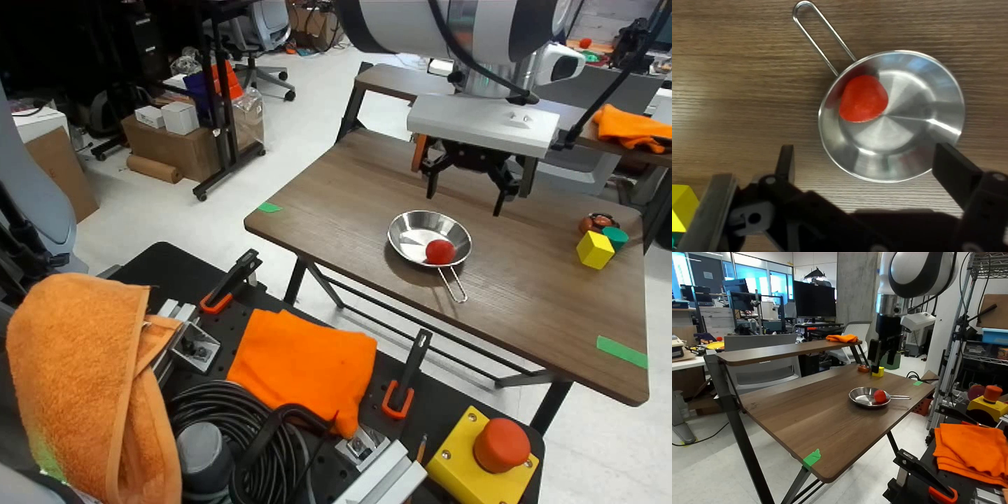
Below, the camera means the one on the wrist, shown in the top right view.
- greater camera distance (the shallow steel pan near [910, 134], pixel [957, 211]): Pixel [957, 211]
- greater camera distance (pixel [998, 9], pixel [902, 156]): Pixel [902, 156]
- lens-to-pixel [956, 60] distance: 24.9 cm
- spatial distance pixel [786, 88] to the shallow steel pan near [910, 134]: 13.7 cm
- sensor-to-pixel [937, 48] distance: 24.6 cm
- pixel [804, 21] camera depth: 23.6 cm
